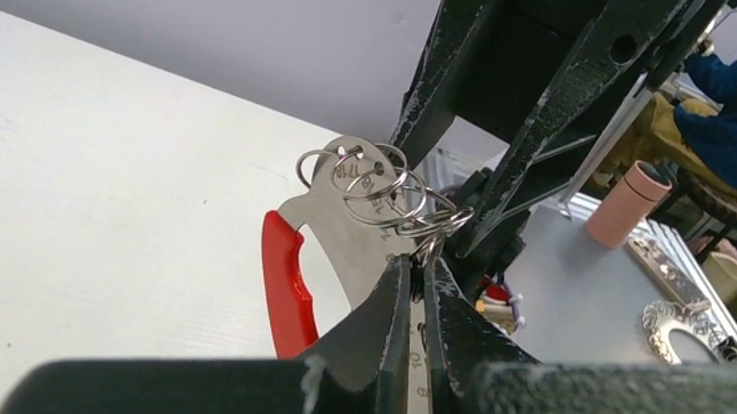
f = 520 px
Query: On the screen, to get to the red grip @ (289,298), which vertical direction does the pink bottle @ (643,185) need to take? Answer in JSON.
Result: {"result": "down"}
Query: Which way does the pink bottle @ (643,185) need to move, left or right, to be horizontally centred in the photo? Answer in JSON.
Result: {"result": "left"}
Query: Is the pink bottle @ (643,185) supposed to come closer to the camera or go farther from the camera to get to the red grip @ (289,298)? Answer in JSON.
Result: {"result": "closer"}
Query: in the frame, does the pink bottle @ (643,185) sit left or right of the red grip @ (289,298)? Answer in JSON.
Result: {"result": "right"}
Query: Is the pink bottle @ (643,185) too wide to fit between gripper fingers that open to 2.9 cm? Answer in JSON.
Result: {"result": true}
